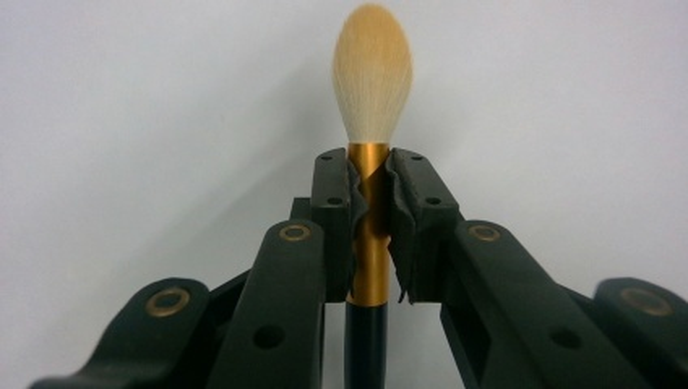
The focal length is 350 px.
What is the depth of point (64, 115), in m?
0.138
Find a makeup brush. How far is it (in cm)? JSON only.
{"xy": [370, 64], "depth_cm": 9.6}
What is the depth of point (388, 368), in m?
0.130
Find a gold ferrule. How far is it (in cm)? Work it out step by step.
Location: (369, 154)
Opposite edges: (368, 305), (369, 143)
Size in the image = √((369 - 368)² + (305 - 143)²) = 162 px
Physical size ≈ 4.6 cm
Depth = focal length × physical size / size in the image = 350 × 4.6 / 162 = 9.9 cm
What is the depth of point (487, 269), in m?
0.065
